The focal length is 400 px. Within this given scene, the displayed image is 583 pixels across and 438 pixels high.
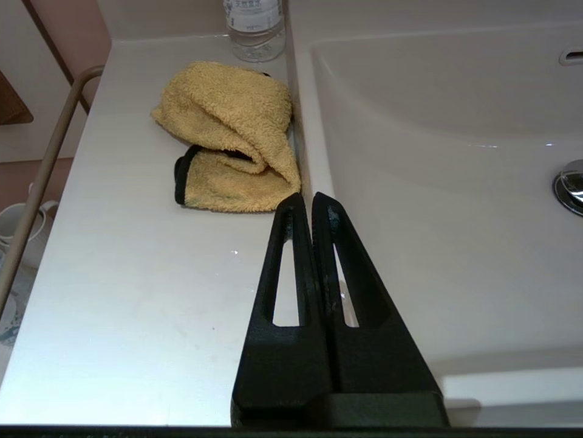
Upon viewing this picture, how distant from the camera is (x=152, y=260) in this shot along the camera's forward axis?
30.7 cm

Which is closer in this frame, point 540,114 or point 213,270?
point 213,270

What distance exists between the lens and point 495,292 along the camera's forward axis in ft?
1.05

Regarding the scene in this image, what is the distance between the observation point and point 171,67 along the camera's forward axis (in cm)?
46.3

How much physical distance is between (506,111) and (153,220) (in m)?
0.37

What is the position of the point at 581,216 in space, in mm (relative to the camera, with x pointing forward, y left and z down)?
(369, -260, -2)

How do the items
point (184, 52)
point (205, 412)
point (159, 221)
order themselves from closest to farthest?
point (205, 412)
point (159, 221)
point (184, 52)

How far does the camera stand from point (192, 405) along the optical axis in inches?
9.51

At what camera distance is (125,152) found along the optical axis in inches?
14.97

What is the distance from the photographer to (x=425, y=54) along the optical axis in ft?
1.32

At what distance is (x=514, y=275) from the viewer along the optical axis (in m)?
0.33

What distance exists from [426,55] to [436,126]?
0.243 feet

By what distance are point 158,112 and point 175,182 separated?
0.296 feet

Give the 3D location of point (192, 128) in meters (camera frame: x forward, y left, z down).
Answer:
(0.350, 0.089, -0.080)

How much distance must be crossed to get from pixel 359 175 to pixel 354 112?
0.09 meters

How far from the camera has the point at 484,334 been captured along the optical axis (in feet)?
0.98

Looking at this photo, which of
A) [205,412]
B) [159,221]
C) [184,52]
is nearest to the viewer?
[205,412]

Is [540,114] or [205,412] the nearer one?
[205,412]

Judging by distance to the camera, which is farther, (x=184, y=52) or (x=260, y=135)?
(x=184, y=52)

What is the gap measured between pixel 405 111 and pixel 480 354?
25.9cm

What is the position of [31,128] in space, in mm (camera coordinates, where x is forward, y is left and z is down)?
(600, 408, -143)

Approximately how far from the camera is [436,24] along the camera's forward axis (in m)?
0.41

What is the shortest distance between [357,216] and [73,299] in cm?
23.6
